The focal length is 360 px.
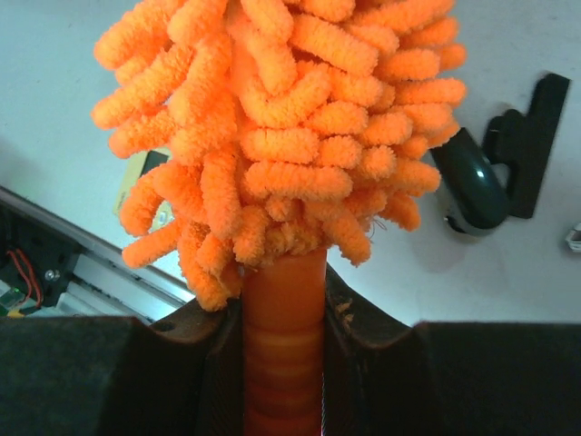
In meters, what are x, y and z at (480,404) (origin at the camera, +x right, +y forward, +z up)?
(0.017, 0.032, -0.017)

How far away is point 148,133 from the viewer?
0.08 meters

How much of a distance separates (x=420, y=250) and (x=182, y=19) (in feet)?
0.80

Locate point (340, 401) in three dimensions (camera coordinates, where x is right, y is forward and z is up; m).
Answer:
(0.010, 0.072, -0.036)

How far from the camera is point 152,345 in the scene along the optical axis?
0.04 meters

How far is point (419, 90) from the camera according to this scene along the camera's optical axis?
8.7cm

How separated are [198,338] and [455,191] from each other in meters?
0.20

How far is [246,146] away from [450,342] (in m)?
0.06

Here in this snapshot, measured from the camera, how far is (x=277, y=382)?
9.7 centimetres

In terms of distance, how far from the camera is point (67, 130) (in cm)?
36.6

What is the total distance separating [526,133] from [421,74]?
0.693 ft

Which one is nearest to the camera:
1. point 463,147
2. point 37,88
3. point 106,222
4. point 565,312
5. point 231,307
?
point 231,307

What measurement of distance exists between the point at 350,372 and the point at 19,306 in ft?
1.34

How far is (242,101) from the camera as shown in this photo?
3.01 inches

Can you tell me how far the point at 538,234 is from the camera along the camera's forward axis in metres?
0.25

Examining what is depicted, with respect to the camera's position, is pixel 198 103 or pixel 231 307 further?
pixel 231 307

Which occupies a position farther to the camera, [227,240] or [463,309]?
[463,309]

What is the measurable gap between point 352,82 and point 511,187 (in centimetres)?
22.9

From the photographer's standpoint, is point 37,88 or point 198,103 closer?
point 198,103

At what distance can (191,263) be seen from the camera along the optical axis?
0.287ft

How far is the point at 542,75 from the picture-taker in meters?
0.26

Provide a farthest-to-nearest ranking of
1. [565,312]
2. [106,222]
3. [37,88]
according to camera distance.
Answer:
[37,88] > [106,222] > [565,312]

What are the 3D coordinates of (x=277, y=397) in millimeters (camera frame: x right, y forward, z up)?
(-3, 98, -48)
